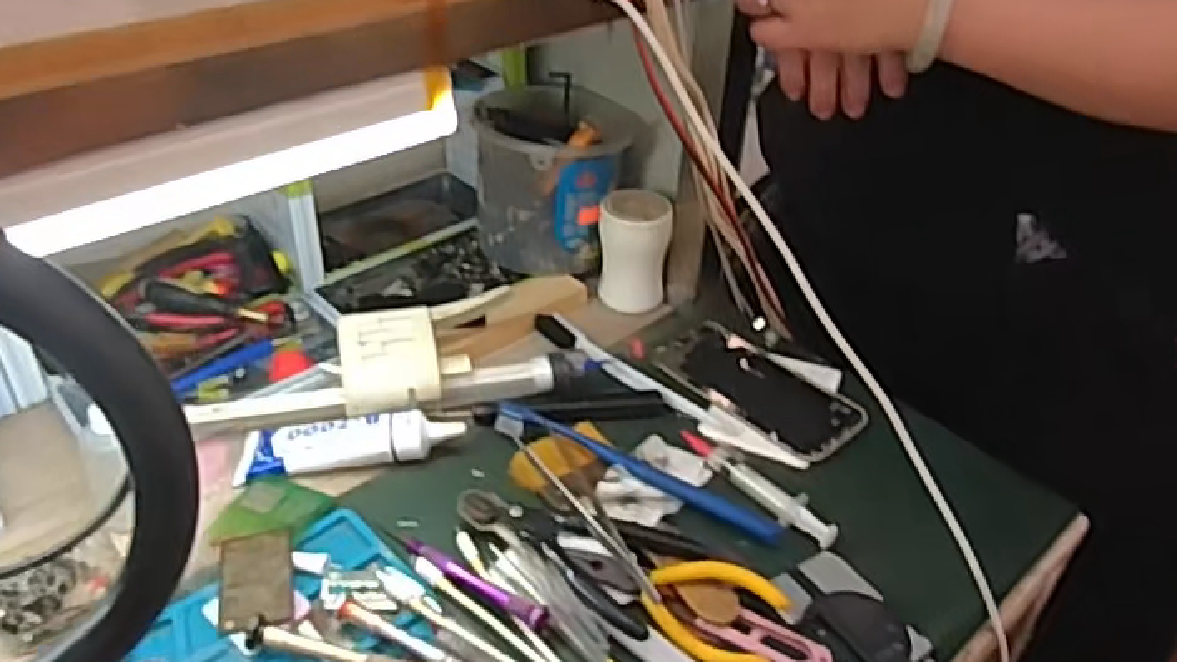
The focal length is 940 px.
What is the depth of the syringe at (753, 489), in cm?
57.2
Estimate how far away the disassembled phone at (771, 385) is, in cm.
65.3
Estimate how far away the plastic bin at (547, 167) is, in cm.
74.6
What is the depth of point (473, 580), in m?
0.498
